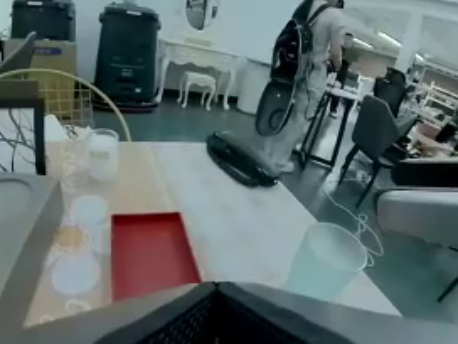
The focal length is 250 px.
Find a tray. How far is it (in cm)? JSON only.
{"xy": [152, 255], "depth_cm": 31.4}
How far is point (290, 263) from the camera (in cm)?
35.0
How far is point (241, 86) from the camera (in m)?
3.328
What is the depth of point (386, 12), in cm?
379.9
